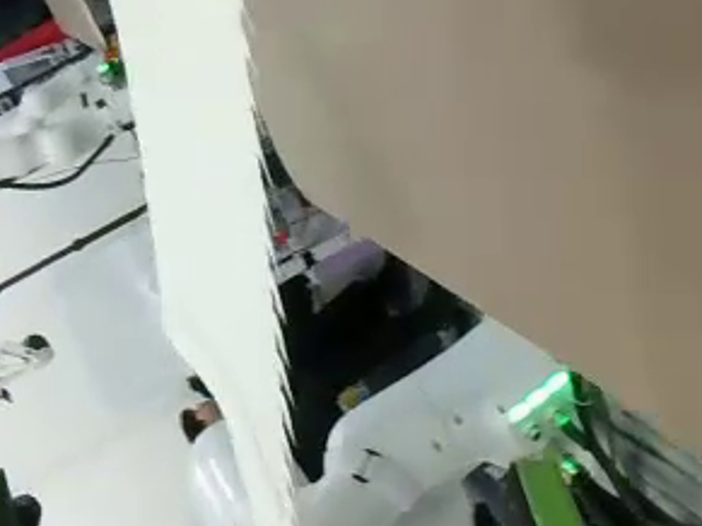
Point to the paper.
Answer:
(189,119)

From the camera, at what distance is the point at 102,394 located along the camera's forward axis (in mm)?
3961

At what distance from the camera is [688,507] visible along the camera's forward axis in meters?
0.783

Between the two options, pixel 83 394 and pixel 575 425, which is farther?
pixel 83 394

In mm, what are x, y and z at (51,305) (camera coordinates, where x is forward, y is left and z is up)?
(3833, 1357, -198)

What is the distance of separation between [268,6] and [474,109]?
28.3 cm

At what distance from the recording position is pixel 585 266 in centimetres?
44.1

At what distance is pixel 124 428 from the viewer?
4.026 meters

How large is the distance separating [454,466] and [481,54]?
1.718 feet

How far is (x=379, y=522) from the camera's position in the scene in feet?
2.670

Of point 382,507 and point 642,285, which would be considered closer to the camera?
point 642,285

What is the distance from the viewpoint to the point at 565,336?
509 millimetres

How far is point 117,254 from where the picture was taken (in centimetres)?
391.1

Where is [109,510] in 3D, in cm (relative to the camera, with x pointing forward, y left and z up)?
(378.4, 108.2, -113.4)

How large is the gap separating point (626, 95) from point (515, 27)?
0.229ft

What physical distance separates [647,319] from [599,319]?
0.153 ft

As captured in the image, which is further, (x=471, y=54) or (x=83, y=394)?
(x=83, y=394)

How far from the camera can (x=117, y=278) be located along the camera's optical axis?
392.1cm
